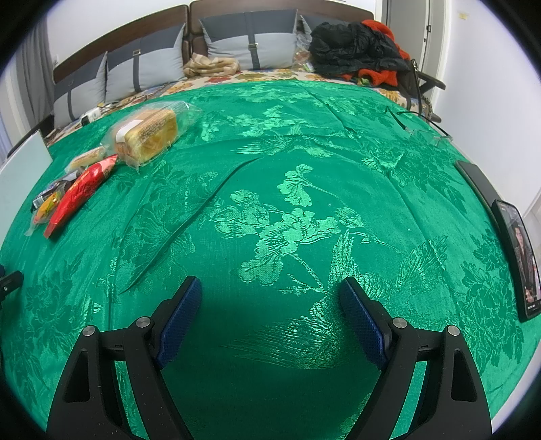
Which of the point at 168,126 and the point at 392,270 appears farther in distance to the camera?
the point at 168,126

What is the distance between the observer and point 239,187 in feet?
0.552

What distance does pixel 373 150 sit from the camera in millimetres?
209

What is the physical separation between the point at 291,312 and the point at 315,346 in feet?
0.077

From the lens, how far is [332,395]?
0.247ft

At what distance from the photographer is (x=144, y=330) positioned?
2.44 inches

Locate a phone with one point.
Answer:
(522, 264)

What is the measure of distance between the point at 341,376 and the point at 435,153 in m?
0.315

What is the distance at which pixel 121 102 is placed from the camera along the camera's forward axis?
2.595ft

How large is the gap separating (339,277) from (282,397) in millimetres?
77

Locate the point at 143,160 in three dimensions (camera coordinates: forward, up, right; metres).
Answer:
(0.193, 0.069, -0.137)

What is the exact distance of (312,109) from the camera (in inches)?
11.22

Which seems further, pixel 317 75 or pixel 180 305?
pixel 317 75

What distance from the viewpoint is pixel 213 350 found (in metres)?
0.093

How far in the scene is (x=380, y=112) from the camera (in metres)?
0.306

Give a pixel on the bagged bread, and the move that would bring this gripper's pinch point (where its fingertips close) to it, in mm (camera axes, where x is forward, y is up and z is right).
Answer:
[149, 134], offset (54, 133, -129)

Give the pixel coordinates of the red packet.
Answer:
(79, 193)

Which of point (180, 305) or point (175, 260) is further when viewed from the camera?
point (175, 260)

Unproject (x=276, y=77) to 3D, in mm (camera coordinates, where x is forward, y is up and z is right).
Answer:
(793, 679, 38)

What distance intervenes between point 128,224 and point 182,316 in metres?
0.108
